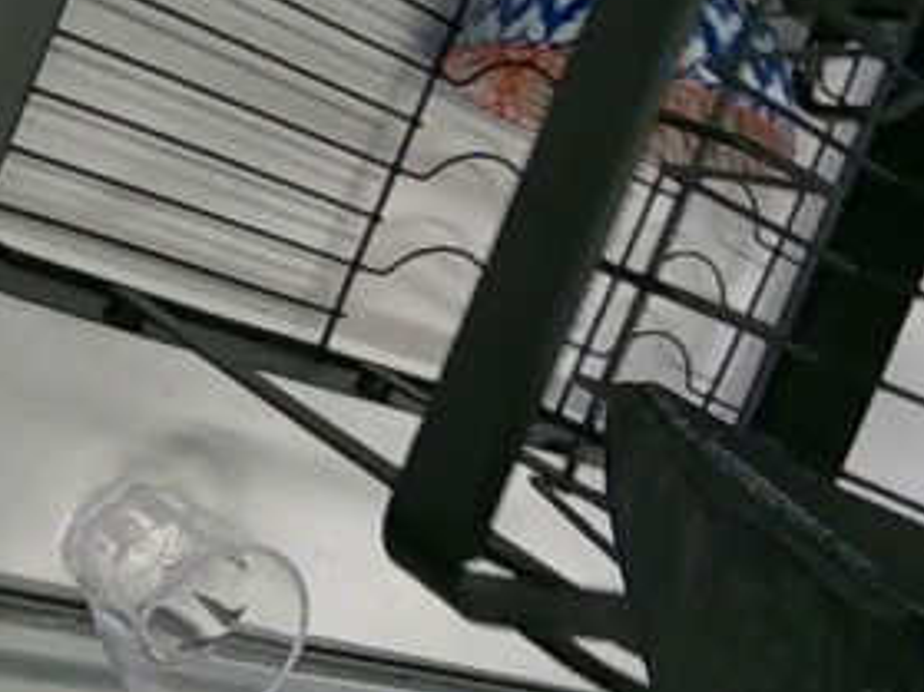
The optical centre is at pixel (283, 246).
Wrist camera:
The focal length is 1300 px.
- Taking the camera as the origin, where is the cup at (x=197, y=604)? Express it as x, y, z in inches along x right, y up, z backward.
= (-1.3, -5.2, -18.8)
